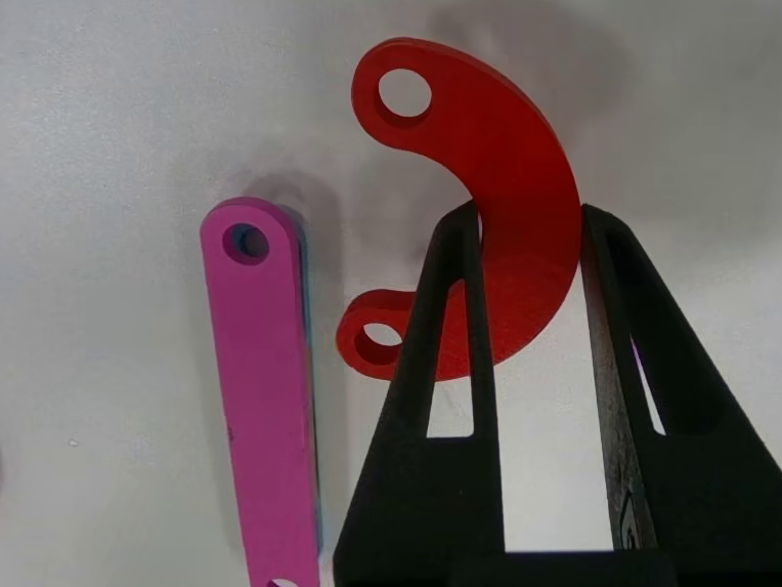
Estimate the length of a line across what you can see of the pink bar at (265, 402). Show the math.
Actual span: about 2.2 cm
Opposite edges: (223, 405), (312, 399)
Span in pixels = sqrt((312 - 223)^2 + (405 - 399)^2) = 89 px
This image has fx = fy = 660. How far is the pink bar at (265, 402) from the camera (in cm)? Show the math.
Depth = focal length * actual span / span in pixels = 660 * 2.2 / 89 = 16.3 cm
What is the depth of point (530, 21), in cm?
12.6
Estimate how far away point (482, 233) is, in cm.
12.5
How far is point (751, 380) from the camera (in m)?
0.16
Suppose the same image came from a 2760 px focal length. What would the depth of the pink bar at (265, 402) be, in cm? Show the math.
Depth = focal length * actual span / span in pixels = 2760 * 2.2 / 89 = 68.2 cm
